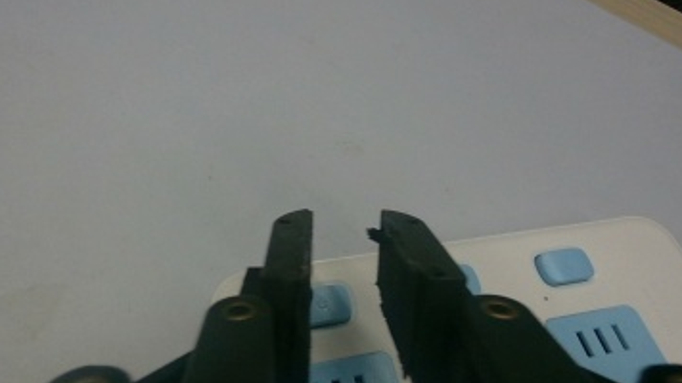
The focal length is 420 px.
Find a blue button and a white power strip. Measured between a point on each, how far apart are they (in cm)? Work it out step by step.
Blue button: at (562, 265), depth ≈ 13.6 cm
White power strip: at (646, 278), depth ≈ 14.0 cm
Difference in the image plane ≈ 3.1 cm
Depth difference = 14.0 − 13.6 = 0.4 cm
Total distance = √(difference in the image plane² + depth difference²) = √(3.1² + 0.4²) = 3.1 cm
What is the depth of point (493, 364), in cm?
5.9
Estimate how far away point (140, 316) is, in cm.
14.7
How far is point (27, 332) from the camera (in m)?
0.14
